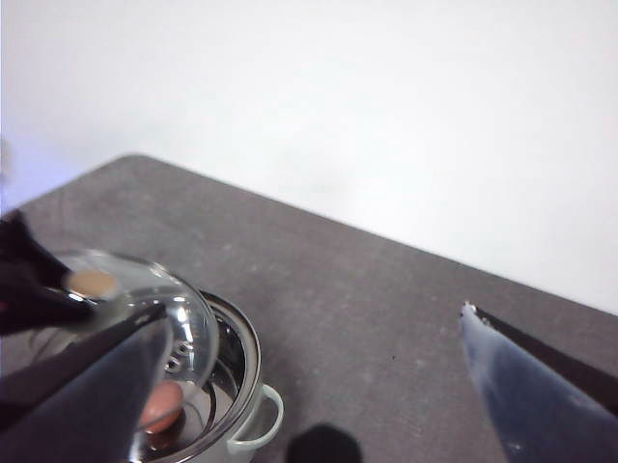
> Which side would I find the brown egg near (157, 404) on relative to my fingers, left or right?
left
> Let me know the depth of the brown egg near (157, 404).
448 mm
> What is the vertical displacement of the brown egg near (157, 404) from the gripper axis in the gripper frame?
down by 257 mm
